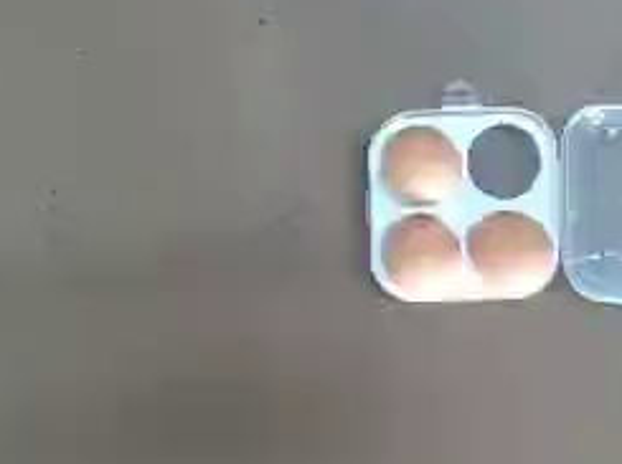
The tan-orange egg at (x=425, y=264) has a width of 4.0 cm.
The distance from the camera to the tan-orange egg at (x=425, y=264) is 51.8 cm.
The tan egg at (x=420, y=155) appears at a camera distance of 52.7 cm.
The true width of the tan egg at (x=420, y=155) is 4.2 cm.
